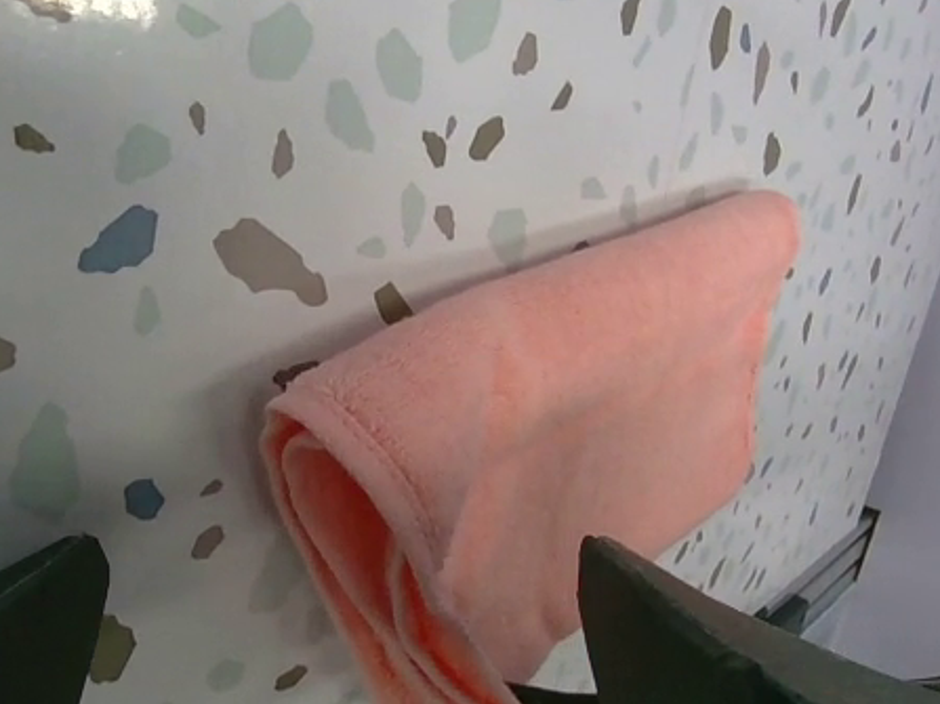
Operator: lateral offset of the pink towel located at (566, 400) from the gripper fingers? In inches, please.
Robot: 2.2 in to the right
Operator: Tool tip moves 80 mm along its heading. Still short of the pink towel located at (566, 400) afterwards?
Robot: no
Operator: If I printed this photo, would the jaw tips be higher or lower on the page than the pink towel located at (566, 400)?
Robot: lower
